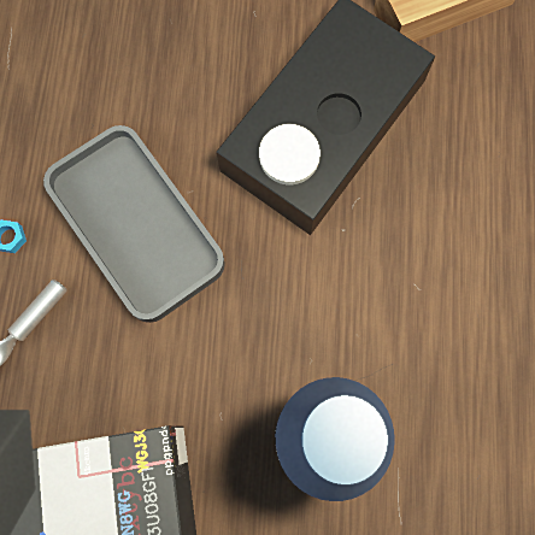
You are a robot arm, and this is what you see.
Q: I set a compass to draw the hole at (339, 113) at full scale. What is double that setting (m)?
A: 0.025
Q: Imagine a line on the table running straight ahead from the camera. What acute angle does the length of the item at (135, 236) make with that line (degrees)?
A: 34
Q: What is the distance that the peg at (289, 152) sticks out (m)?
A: 0.006
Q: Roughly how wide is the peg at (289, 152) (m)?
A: 0.032
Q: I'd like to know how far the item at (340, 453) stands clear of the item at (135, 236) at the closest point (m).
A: 0.078
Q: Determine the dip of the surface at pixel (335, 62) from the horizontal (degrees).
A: 0
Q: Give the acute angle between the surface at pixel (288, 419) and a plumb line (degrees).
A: 21
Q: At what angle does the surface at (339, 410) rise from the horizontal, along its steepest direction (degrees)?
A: 0
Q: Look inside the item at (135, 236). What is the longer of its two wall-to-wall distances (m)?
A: 0.099
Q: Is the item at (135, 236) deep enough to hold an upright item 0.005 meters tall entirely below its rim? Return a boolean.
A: true
